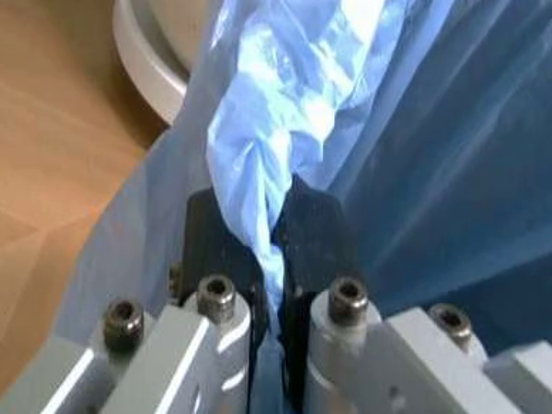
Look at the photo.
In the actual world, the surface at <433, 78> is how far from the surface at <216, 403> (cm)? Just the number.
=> 14.5
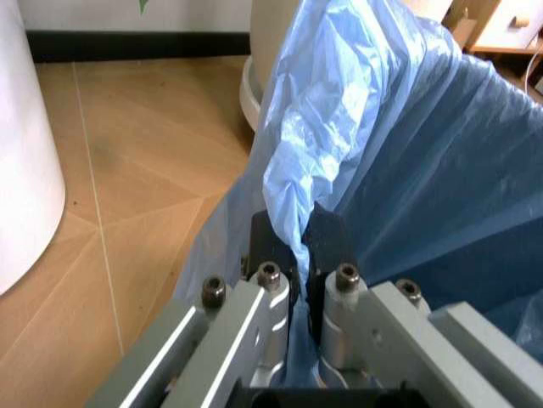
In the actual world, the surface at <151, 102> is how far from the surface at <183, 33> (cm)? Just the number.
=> 22.2
